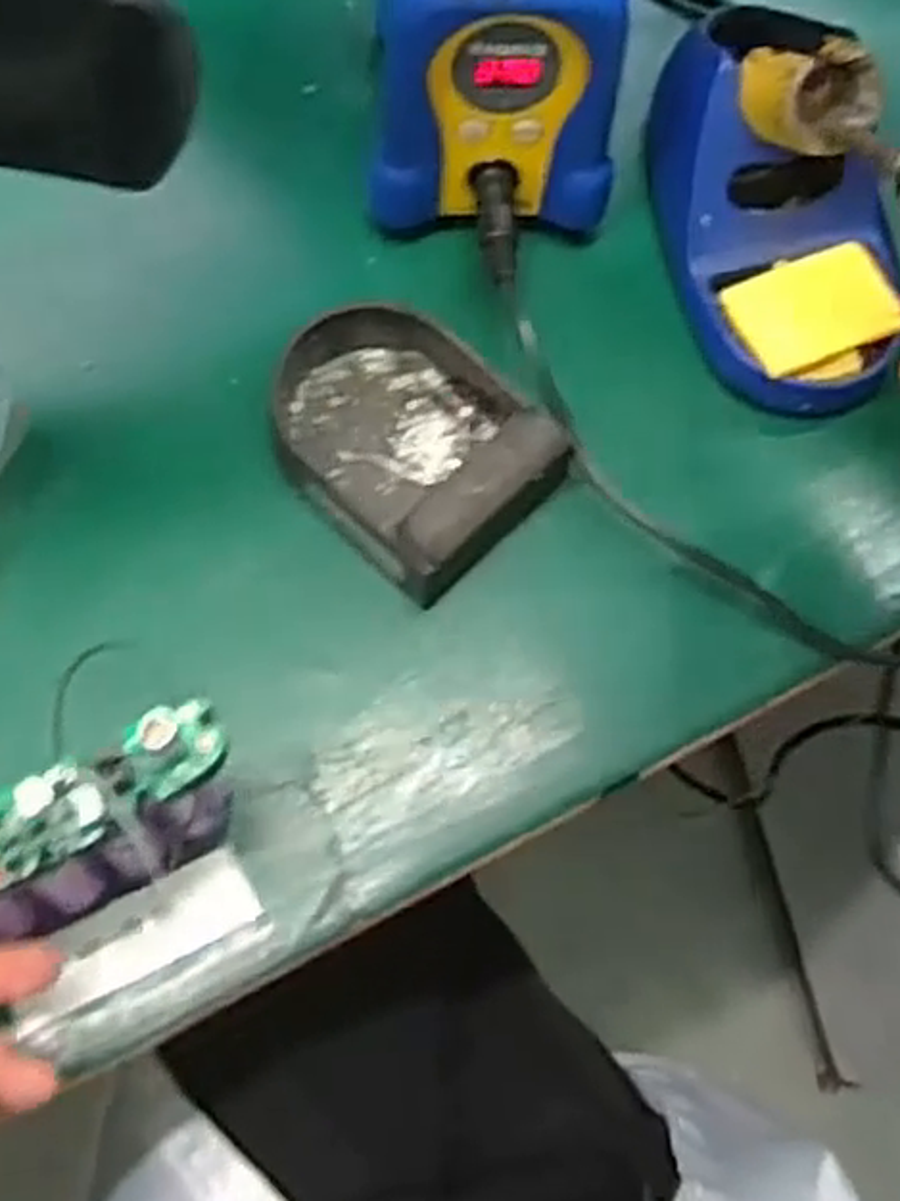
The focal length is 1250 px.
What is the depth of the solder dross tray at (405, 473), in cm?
44.9
